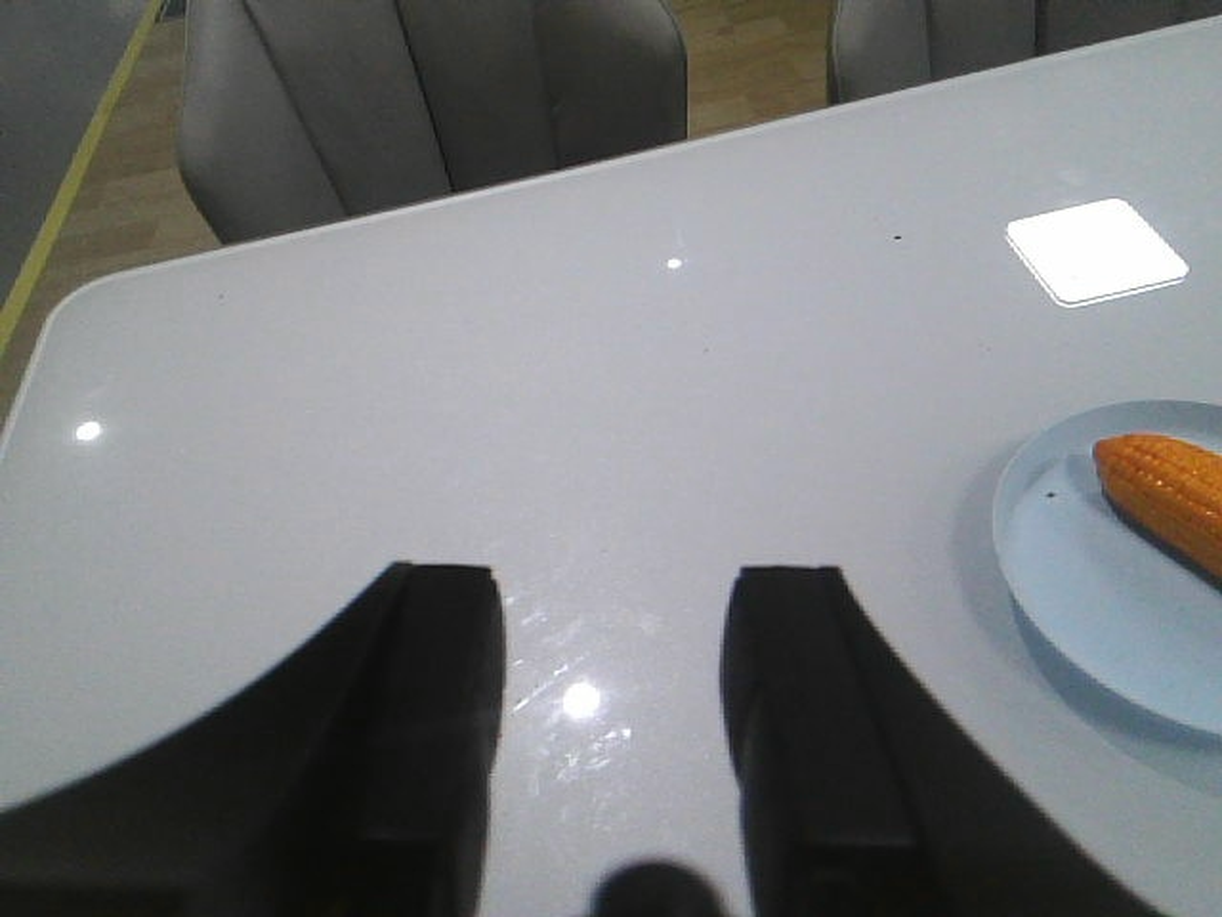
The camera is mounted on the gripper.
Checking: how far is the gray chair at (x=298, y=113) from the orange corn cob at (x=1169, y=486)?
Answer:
It comes to 841 millimeters.
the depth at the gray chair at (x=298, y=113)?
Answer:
Around 951 millimeters.
